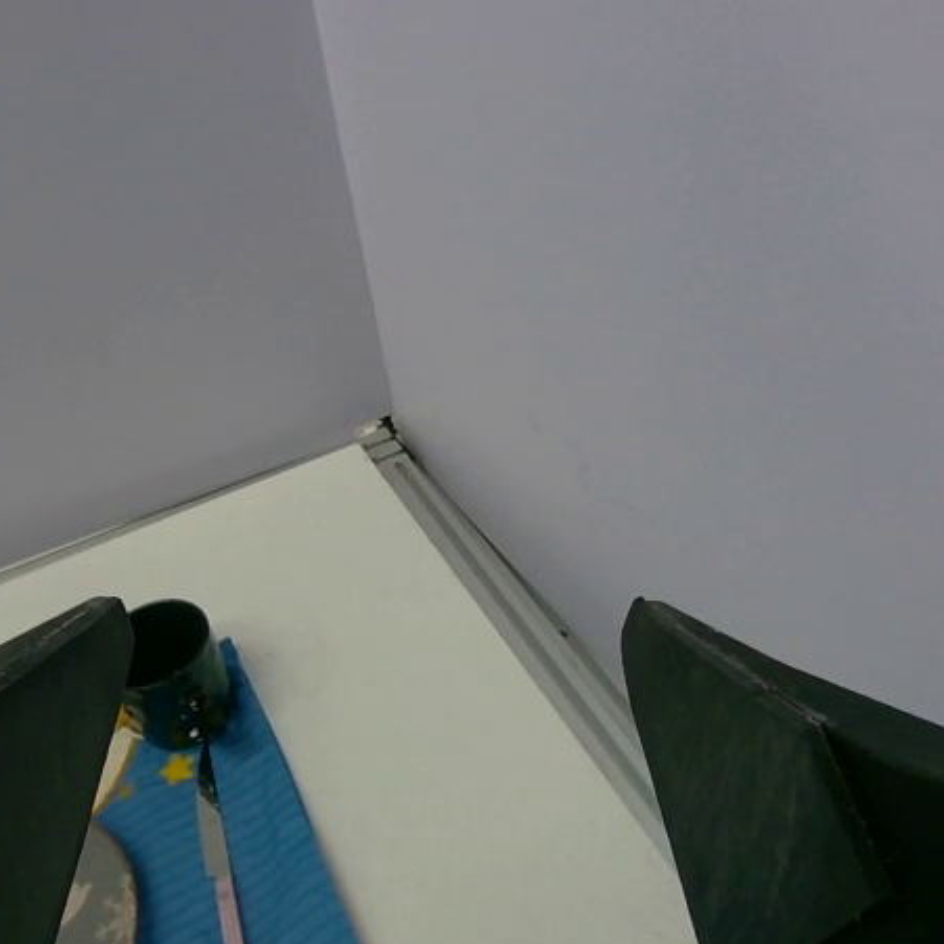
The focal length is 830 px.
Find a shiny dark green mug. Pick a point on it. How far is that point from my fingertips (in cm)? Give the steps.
Where the fingertips would meet: pixel (369, 615), depth ≈ 14.9 cm
Shiny dark green mug: pixel (178, 689), depth ≈ 60.0 cm
Ahead = object depth − fingertip depth = 60.0 − 14.9 = 45.1 cm
Right of the fingertips ≈ -13.9 cm
Down from the fingertips ≈ 11.8 cm
Distance = √(ahead² + right² + down²) = √(45.1² + (-13.9)² + 11.8²) = 48.6 cm
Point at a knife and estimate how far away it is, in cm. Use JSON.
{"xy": [206, 800], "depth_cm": 59.8}
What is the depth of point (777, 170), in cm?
32.1
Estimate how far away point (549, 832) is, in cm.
53.4
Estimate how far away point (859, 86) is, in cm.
27.7
